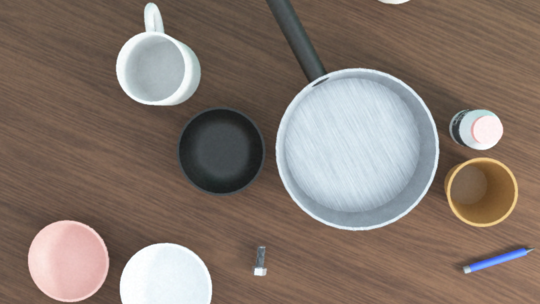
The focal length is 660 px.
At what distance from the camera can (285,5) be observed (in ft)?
2.21

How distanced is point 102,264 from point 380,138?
0.37m

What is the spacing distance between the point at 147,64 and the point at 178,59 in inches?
1.53

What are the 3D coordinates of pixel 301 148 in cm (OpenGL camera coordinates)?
(3.8, 0.4, -78.6)

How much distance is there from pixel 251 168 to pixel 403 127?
18.5 cm

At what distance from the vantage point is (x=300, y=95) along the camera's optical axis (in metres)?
0.69

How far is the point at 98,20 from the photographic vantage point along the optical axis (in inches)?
31.41

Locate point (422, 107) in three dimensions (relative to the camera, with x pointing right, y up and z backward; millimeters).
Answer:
(159, 47, -686)

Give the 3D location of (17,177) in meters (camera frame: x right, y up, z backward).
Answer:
(-0.311, -0.031, -0.817)

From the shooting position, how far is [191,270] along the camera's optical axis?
0.80m

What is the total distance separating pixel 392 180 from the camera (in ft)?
2.56

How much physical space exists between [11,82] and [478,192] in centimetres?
57.8

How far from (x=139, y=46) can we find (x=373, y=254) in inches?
14.46

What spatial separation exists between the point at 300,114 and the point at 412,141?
13.6 cm

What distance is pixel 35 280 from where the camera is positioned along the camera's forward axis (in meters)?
0.79

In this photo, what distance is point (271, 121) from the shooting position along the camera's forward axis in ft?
2.59

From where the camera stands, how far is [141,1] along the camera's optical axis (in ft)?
2.60

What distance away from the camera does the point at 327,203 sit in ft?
2.58
